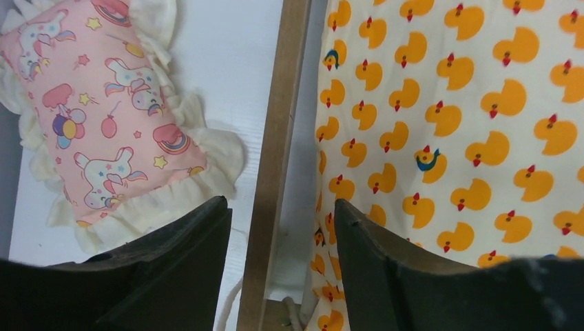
the cream ruffle at (144, 213) observed depth (cm)	28
the cream ruffle at (144, 213) lateral offset from jaws (cm)	13 left
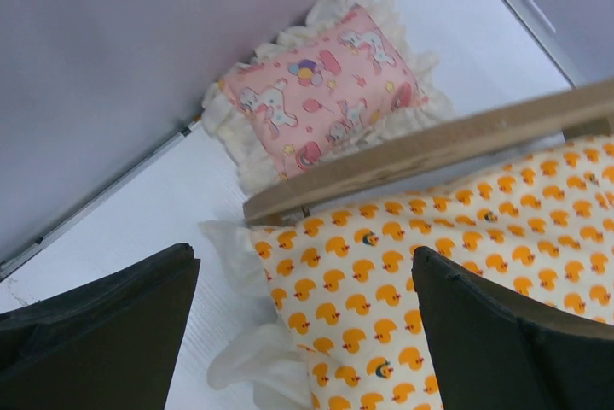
the cushion at (338, 76) observed depth (cm)	39
the cushion at (338, 76) lateral offset from jaws (cm)	3 right
